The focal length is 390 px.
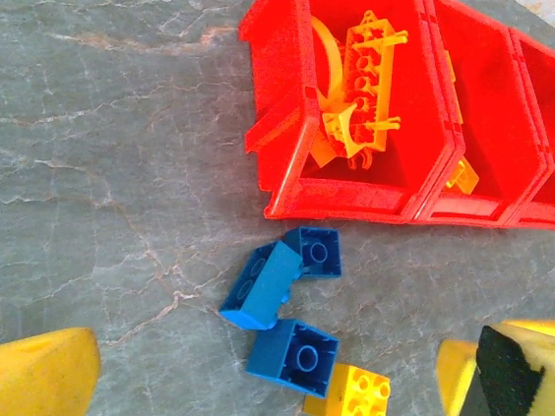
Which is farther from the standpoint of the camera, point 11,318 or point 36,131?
point 36,131

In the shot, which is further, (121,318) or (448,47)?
(448,47)

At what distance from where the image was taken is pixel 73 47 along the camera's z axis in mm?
227

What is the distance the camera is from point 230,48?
0.284m

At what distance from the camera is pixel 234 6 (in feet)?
0.973

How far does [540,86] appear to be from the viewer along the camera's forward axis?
0.419m

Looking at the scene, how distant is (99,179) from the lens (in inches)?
8.50

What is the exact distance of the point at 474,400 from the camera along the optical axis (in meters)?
0.164

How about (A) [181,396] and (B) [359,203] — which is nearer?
(A) [181,396]

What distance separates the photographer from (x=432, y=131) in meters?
0.263

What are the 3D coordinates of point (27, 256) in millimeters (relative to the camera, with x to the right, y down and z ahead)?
(-123, 24, 190)

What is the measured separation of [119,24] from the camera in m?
0.245

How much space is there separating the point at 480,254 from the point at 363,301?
160 millimetres

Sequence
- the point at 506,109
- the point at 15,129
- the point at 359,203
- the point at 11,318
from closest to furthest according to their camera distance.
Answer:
the point at 11,318 < the point at 15,129 < the point at 359,203 < the point at 506,109

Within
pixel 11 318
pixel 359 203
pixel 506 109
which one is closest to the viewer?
pixel 11 318

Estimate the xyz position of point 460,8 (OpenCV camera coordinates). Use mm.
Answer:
(151, -165, 313)

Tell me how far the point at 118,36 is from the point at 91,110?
0.184ft

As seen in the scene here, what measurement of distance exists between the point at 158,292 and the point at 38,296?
0.058 metres

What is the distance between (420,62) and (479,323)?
23.4 centimetres

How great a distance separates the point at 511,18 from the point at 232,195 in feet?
1.808

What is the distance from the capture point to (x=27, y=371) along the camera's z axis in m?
0.072

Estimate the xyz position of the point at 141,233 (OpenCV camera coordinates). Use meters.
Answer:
(-0.077, 0.014, 0.220)
